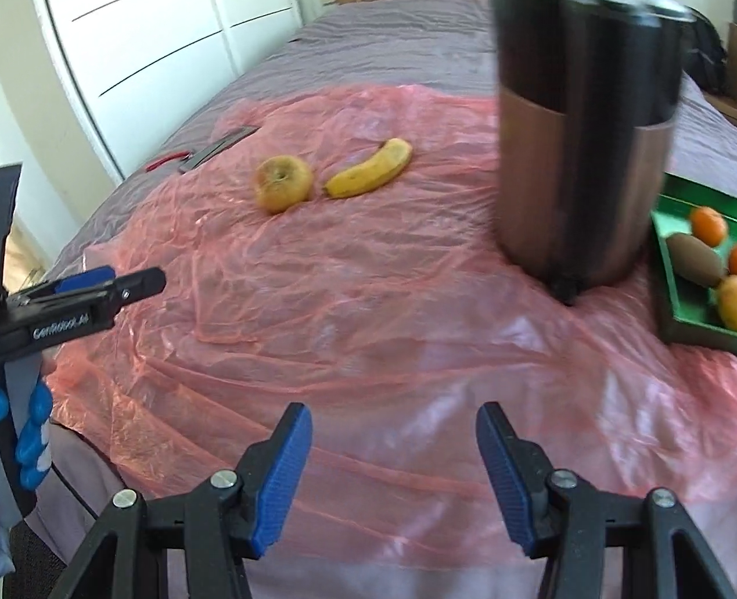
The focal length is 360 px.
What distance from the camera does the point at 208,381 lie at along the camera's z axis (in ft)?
0.83

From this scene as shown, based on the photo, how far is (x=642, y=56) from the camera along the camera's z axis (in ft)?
0.34

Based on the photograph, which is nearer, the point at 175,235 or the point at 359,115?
the point at 175,235

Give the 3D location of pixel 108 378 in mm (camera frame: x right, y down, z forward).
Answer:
(-249, 70, 268)

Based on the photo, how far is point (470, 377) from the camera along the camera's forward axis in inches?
8.38

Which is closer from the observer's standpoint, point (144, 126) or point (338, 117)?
point (338, 117)

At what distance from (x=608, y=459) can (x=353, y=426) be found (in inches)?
6.03

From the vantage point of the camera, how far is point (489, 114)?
401 mm

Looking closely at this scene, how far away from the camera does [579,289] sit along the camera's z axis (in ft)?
0.81

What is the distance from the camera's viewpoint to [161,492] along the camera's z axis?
0.19m

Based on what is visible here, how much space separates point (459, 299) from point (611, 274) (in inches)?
5.17

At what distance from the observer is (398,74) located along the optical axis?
614mm

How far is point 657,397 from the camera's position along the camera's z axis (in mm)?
158

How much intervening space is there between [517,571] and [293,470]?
5.60 inches

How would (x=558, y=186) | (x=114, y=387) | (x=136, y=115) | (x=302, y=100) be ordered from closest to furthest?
(x=558, y=186) → (x=114, y=387) → (x=302, y=100) → (x=136, y=115)

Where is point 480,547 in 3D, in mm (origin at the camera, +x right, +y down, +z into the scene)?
(57, 130, 148)

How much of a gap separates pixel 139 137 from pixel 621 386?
4.284 feet

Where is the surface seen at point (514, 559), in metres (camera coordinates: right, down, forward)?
(0.075, 0.137, 0.140)

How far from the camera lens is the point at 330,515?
6.80 inches

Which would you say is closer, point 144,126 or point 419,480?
point 419,480

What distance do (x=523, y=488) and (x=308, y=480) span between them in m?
0.15

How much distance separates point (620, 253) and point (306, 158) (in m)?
0.37

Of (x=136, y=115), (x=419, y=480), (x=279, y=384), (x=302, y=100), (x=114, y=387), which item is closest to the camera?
(x=419, y=480)
